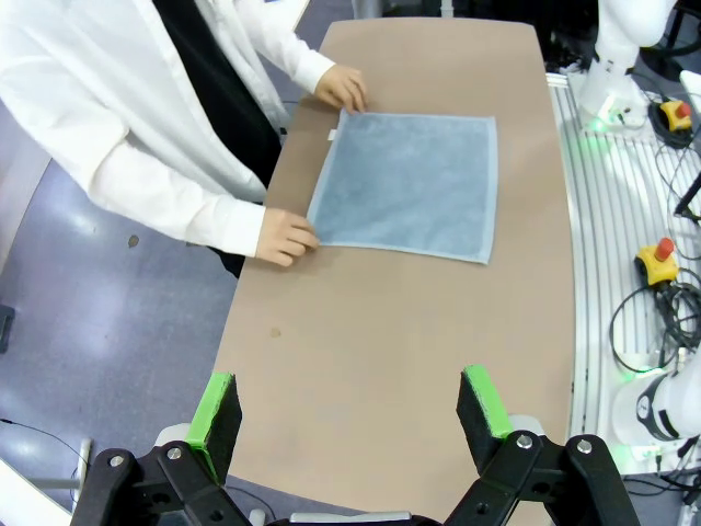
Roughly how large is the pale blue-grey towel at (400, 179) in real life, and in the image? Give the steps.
True size ≈ 34.8 cm
Endpoints: (322, 171), (496, 191)
Size in pixels = √((496 − 322)² + (191 − 171)²) = 175 px
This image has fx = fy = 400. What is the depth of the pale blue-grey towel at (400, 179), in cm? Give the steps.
Depth = focal length × true size ÷ size in pixels = 400 × 34.8 ÷ 175 = 79.5 cm
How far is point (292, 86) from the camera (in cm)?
227.4
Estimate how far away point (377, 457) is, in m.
0.558
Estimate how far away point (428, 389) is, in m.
0.586
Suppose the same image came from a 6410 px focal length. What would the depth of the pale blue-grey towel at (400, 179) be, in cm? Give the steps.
Depth = focal length × true size ÷ size in pixels = 6410 × 34.8 ÷ 175 = 1274.7 cm
